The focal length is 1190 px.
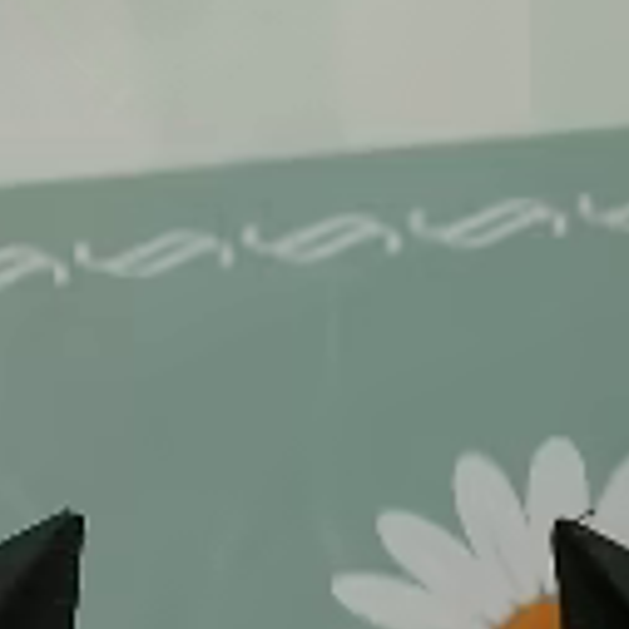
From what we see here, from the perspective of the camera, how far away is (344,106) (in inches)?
9.82

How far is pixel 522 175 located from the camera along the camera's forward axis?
0.25 meters

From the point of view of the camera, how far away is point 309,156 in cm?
25.2

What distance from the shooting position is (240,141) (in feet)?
0.83

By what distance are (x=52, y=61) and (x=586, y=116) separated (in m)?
0.11

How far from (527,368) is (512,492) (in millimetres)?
31

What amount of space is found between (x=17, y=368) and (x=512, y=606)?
0.426 ft

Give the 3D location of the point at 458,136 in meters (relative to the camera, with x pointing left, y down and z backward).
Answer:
(-0.030, -0.037, -0.251)

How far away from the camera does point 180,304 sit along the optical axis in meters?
0.26

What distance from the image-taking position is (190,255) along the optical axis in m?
0.26

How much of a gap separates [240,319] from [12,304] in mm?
49

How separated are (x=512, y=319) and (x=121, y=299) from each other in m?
0.09

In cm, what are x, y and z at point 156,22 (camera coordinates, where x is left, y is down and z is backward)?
(3.2, -5.9, -24.5)

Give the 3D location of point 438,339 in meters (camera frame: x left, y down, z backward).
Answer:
(-0.028, 0.006, -0.265)

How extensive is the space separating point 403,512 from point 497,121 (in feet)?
0.30

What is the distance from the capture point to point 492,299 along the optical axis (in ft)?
0.86

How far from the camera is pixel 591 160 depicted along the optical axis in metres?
0.25

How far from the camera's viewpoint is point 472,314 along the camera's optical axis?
0.864ft
